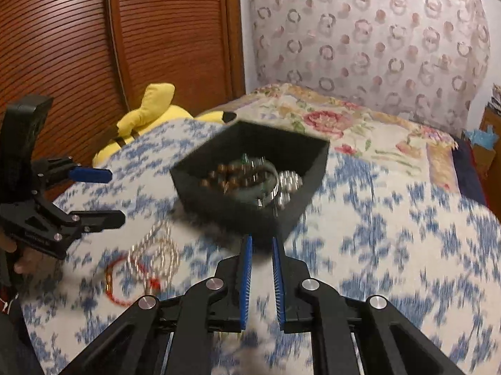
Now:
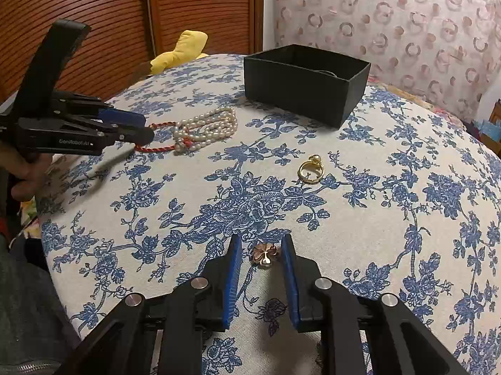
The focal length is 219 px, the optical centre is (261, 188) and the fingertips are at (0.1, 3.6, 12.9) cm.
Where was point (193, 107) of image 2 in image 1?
[133, 222]
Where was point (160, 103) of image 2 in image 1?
[107, 207]
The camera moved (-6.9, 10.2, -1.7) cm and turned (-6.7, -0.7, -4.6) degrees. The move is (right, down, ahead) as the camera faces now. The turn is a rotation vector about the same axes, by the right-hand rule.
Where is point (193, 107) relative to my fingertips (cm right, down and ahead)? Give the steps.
Match in image 1: (133, 222)
Lens distortion: too large to triangulate
Depth by eye ≈ 25.5 cm
Right of the camera ≈ -8.7 cm
Down from the camera ≈ -10.2 cm
From the fingertips = (right, down, depth) − fingertips = (-8.7, -10.2, 25.5) − (0.1, 3.6, 12.9) = (-8.8, -13.8, 12.6) cm
Would the fingertips close on that exact spot? no
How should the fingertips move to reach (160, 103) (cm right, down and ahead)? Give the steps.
Match in image 1: (107, 207)
Lens distortion: too large to triangulate
Depth by eye ≈ 27.3 cm
Right of the camera ≈ -14.6 cm
Down from the camera ≈ -12.2 cm
From the fingertips = (right, down, depth) − fingertips = (-14.6, -12.2, 27.3) − (0.1, 3.6, 12.9) = (-14.7, -15.8, 14.4) cm
Would the fingertips close on that exact spot? no
